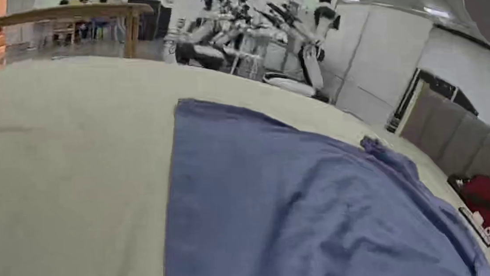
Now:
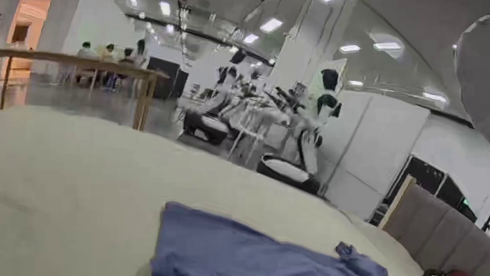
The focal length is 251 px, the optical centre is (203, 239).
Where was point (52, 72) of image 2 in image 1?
[28, 38]
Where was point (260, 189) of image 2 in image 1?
[272, 91]
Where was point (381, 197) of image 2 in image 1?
[393, 111]
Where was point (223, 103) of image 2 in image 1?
[214, 31]
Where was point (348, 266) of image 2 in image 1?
[378, 157]
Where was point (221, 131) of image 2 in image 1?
[217, 57]
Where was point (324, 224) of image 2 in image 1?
[343, 123]
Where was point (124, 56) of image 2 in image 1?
[100, 3]
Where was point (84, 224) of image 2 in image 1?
[93, 127]
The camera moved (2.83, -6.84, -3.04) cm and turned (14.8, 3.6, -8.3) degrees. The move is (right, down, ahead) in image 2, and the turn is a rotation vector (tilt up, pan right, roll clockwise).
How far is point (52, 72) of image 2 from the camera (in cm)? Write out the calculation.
Same point in image 1: (28, 38)
Lens distortion: too large to triangulate
Depth: about 473.2 cm
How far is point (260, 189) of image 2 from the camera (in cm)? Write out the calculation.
Same point in image 1: (272, 91)
Lens distortion: too large to triangulate
Depth: about 86.3 cm
